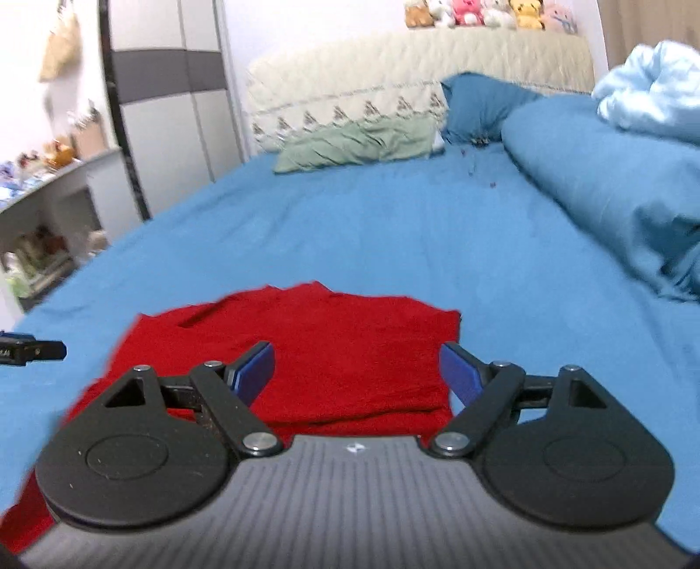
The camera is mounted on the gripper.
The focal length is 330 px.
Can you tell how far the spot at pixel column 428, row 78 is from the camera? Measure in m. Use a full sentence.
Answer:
The camera is separated from the spot at pixel column 428, row 78 by 1.213 meters.
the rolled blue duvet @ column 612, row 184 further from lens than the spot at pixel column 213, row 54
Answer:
No
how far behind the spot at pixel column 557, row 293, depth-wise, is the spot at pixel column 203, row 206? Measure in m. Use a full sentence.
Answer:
The extra depth of the spot at pixel column 203, row 206 over the spot at pixel column 557, row 293 is 0.661 meters.
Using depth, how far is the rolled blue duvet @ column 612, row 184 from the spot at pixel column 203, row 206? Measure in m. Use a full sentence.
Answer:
The rolled blue duvet @ column 612, row 184 and the spot at pixel column 203, row 206 are 1.094 meters apart.
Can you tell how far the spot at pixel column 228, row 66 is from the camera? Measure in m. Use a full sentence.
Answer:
The spot at pixel column 228, row 66 appears at a camera distance of 1.517 meters.
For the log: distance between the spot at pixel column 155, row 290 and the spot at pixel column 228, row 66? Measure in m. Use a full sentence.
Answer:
The distance separating the spot at pixel column 155, row 290 and the spot at pixel column 228, row 66 is roughly 1.639 meters.
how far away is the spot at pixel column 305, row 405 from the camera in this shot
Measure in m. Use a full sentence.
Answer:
Relative to the camera, the spot at pixel column 305, row 405 sits at a depth of 0.271 meters.
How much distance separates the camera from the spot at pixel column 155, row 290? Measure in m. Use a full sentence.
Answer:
Measured from the camera, the spot at pixel column 155, row 290 is 0.541 meters away.
